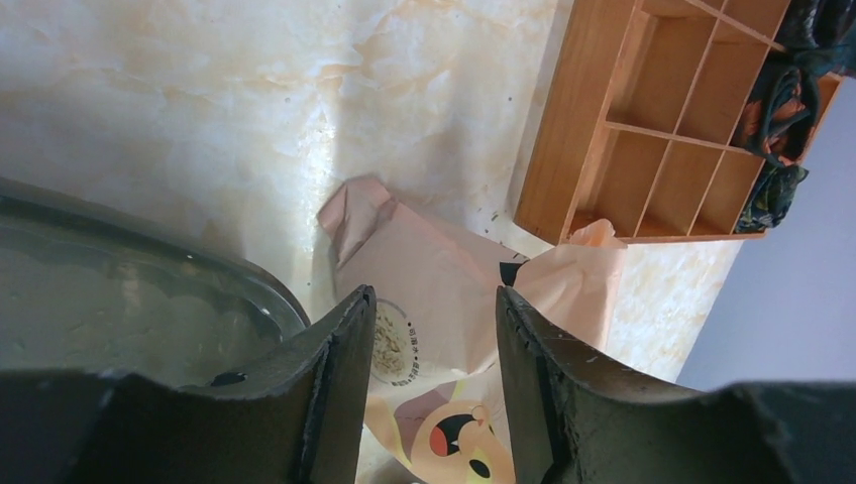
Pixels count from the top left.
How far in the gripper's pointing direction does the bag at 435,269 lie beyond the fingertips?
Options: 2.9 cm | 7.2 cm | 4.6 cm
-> 4.6 cm
